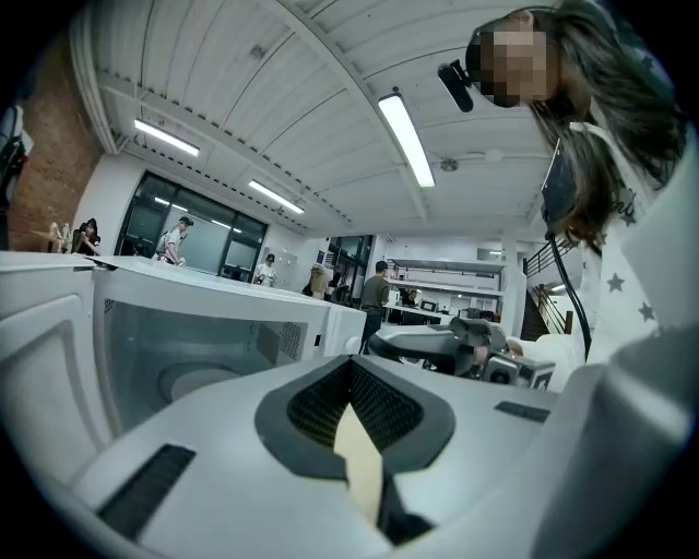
the spot at (344, 205) or the spot at (334, 159) in front: The spot at (334, 159)
the spot at (487, 189) compared to the spot at (352, 186), nearer: The spot at (487, 189)
the spot at (486, 189) depth (from camera): 1.73 m
the spot at (352, 186) → the spot at (344, 205) length: 0.66 m
distance from camera to the spot at (196, 268): 2.72 m
